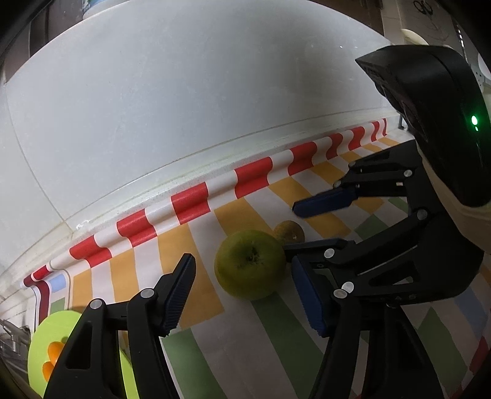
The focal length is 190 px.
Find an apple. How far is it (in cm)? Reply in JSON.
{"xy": [250, 264], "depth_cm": 11.1}
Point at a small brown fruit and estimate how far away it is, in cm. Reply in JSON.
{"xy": [288, 232], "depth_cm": 14.5}
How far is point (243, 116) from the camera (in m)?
0.19
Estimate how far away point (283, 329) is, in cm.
11.0
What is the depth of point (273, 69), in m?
0.17
